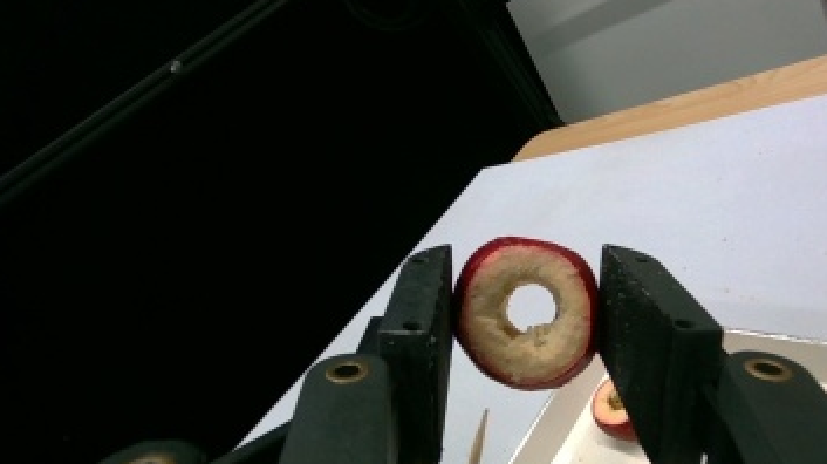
Ignore everything else; how wide is the round apple slice located at column 530, row 357, in inches? Tell me briefly. About 0.9 inches, judging by the image.
Could you estimate how far the round apple slice located at column 530, row 357 is from the camera, in inches? Tell me briefly. Approximately 3.2 inches.
